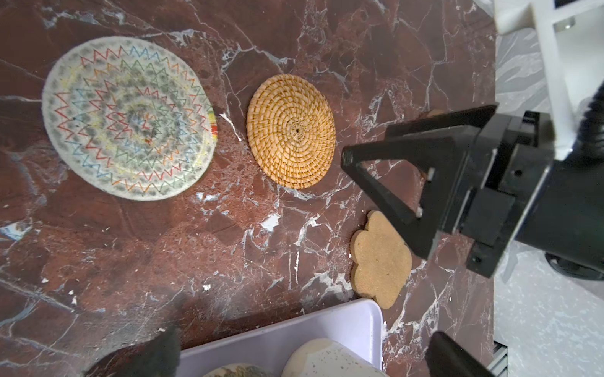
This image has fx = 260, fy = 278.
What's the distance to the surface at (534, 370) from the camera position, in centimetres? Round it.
Depth: 57 centimeters.

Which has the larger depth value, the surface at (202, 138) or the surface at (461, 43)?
The surface at (461, 43) is the more distant one.

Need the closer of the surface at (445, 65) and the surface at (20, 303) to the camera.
the surface at (20, 303)

